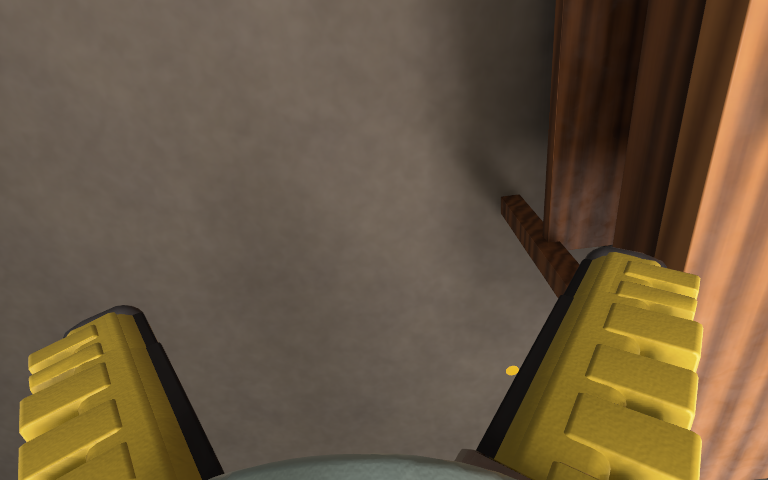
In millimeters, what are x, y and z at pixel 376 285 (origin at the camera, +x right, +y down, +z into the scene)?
(-26, 160, 1471)

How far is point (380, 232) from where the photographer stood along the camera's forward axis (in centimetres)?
137.5

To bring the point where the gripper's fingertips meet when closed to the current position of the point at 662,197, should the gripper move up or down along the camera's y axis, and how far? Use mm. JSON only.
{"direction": "up", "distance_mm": 72}

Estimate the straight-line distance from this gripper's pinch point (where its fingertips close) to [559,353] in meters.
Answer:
0.055

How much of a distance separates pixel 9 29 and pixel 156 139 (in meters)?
0.415

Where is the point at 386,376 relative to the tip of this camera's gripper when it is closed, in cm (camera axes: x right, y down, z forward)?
(1.5, 52.2, 155.8)

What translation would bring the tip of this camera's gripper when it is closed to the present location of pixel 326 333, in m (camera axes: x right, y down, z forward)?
(-0.210, 0.326, 1.448)

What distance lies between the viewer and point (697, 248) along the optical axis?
1.380 ft

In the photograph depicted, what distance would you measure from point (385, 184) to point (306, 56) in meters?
0.422

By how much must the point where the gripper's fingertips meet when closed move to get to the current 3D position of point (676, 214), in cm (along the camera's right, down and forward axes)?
(30.8, -4.9, 31.8)

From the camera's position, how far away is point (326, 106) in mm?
1186

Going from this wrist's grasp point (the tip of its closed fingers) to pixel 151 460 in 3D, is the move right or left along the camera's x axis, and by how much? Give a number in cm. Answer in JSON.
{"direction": "left", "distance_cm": 3.1}

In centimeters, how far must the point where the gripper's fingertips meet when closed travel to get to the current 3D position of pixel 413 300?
140.7

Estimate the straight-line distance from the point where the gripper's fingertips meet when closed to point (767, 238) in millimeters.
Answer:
491

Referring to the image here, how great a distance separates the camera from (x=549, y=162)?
969 mm

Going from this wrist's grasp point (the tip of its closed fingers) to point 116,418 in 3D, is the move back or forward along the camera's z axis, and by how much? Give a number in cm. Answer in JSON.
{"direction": "back", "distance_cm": 4.3}

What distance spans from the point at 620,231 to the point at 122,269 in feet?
4.828

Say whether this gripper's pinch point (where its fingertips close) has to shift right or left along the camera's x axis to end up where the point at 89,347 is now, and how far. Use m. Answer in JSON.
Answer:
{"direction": "left", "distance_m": 0.060}

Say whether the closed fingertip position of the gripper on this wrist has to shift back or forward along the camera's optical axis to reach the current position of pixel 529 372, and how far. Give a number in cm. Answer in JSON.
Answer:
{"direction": "back", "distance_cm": 4.1}

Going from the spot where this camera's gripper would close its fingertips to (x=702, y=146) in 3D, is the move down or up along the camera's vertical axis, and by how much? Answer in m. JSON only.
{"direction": "up", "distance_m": 0.109}
